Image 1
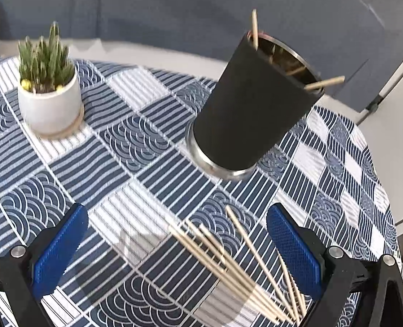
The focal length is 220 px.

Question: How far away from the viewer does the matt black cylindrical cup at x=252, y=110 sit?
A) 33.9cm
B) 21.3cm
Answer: B

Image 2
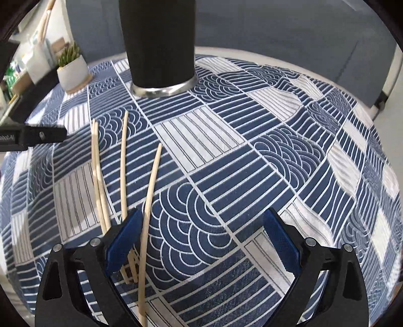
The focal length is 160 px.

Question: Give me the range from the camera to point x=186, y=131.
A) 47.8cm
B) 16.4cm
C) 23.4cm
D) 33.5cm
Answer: B

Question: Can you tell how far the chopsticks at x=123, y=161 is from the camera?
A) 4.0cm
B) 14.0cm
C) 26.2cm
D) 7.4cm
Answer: B

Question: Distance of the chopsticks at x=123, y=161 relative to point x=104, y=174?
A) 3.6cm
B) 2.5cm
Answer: B

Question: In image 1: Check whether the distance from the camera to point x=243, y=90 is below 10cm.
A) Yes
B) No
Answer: B

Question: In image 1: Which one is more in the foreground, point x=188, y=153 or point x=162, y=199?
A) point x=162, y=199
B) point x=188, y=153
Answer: A

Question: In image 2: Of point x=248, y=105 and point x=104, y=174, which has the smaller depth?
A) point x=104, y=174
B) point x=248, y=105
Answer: A

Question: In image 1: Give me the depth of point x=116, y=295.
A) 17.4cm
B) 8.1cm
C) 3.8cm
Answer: A

